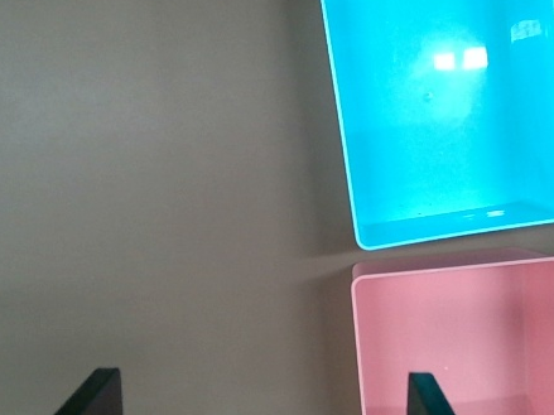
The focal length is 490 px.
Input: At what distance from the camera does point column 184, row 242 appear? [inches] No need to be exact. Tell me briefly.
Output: Around 25 inches.
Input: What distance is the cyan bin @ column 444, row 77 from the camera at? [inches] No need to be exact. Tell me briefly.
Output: Approximately 24 inches.
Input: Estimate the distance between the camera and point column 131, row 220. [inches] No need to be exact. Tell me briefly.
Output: Roughly 25 inches.
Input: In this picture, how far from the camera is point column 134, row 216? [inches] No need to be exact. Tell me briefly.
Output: 25 inches from the camera.
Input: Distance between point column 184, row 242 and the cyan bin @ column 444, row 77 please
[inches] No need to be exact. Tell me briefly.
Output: Roughly 15 inches.
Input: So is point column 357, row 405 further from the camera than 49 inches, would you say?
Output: no
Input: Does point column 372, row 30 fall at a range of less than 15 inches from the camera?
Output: no
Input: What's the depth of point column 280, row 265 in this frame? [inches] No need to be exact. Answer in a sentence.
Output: The depth is 25 inches.
